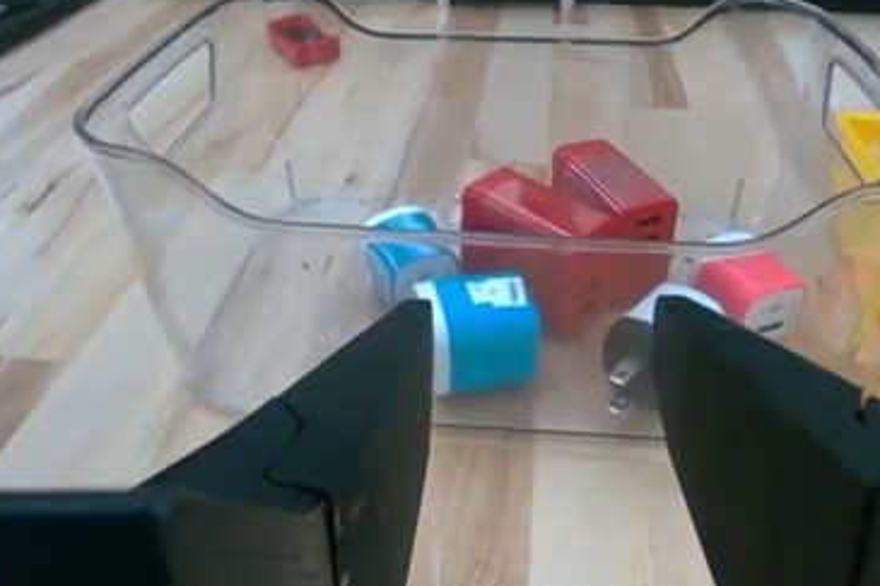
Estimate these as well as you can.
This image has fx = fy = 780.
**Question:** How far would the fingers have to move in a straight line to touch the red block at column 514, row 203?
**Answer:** 0.20 m

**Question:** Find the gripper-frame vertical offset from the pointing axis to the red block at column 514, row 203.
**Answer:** down 0.05 m

